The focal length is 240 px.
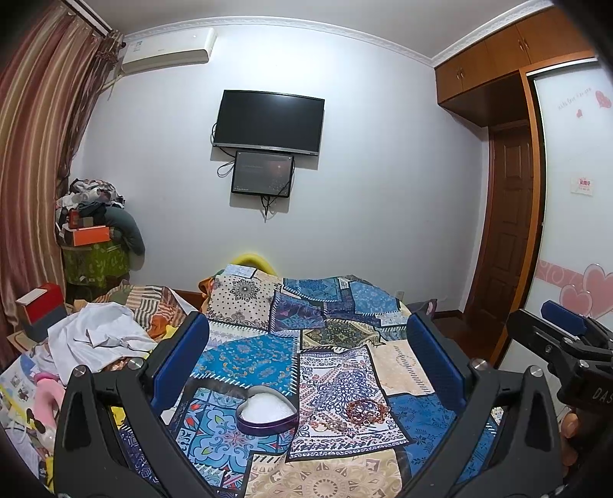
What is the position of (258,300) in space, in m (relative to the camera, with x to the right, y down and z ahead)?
(-0.171, 0.188, 0.796)

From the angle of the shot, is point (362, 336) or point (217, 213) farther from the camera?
point (217, 213)

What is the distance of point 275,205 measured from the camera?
161.6 centimetres

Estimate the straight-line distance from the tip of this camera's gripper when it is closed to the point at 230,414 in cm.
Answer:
34.2

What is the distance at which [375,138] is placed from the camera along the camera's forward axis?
162.0 centimetres

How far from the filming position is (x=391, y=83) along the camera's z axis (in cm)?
154.5

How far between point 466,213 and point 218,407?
2360mm

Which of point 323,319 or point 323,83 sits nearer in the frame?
point 323,319

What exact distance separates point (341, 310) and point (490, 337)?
5.603 feet

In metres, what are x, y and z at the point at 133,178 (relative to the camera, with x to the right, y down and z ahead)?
(-1.346, -0.530, 1.392)

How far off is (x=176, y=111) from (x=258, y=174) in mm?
866

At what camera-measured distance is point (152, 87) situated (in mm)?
1263

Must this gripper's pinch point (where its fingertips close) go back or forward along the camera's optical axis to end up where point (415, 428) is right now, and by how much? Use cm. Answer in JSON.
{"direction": "forward", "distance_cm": 11.6}

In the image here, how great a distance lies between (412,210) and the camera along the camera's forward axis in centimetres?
177.6

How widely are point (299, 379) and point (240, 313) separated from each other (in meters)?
0.368

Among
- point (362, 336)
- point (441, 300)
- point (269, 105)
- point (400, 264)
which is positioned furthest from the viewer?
point (441, 300)

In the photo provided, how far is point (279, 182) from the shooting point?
4.968ft

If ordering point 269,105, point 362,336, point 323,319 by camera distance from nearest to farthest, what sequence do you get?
point 362,336, point 323,319, point 269,105

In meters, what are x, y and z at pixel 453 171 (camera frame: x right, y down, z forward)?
(1.318, -0.687, 1.769)

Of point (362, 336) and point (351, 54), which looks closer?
point (362, 336)

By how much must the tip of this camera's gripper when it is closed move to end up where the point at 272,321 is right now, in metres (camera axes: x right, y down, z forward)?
(-0.118, 0.218, 0.638)

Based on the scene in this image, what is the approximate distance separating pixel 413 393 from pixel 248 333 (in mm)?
508

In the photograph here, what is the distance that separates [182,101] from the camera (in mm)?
1348

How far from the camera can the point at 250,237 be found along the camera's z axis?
163.5cm

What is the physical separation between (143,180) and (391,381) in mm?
1900

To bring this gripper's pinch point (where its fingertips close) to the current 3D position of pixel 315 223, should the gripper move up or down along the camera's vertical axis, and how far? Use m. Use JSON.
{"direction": "up", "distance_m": 0.206}

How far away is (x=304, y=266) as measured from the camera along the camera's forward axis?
5.691 ft
